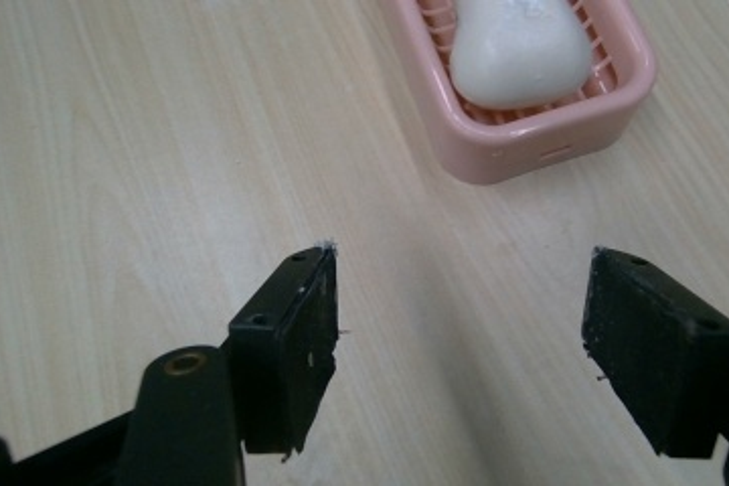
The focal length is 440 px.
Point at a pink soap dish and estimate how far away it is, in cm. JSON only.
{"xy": [495, 146], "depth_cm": 15.8}
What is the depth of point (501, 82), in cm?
15.3
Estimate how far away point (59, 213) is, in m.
0.186
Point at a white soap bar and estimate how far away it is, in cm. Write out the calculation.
Location: (521, 49)
Edges: (452, 54), (590, 54)
Span in pixels = 590 - 452 = 138 px
Real span ≈ 4.8 cm
Distance from the camera = focal length × real span / span in pixels = 440 × 4.8 / 138 = 15.3 cm
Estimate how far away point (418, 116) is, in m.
0.196
